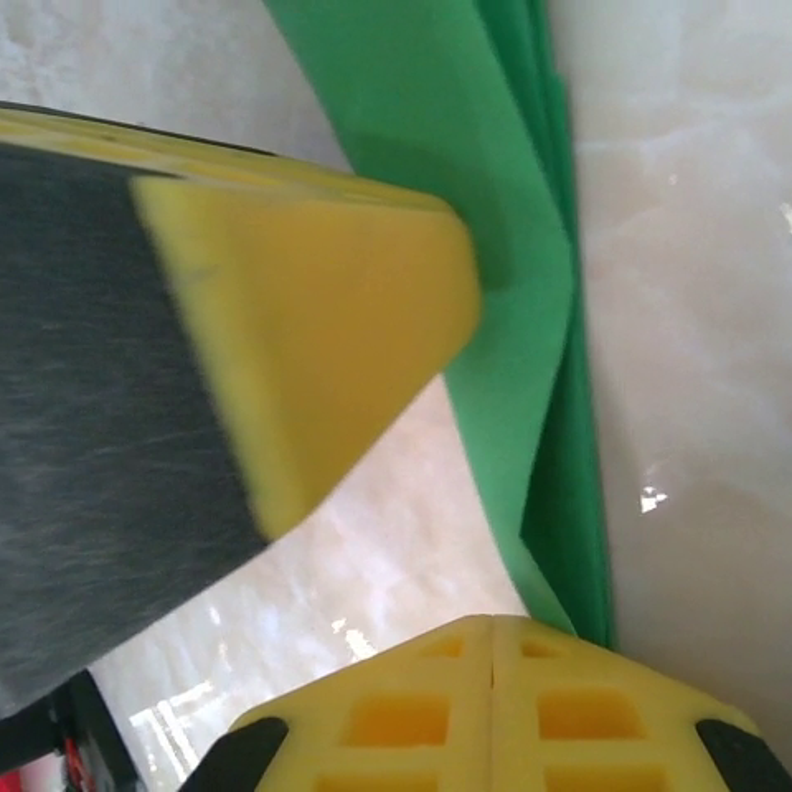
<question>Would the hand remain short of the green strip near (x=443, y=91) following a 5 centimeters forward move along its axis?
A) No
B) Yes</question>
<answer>A)</answer>
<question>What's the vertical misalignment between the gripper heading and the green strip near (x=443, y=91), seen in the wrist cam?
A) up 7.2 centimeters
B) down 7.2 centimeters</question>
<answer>A)</answer>
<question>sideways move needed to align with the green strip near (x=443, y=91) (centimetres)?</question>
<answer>Left 0.7 centimeters</answer>
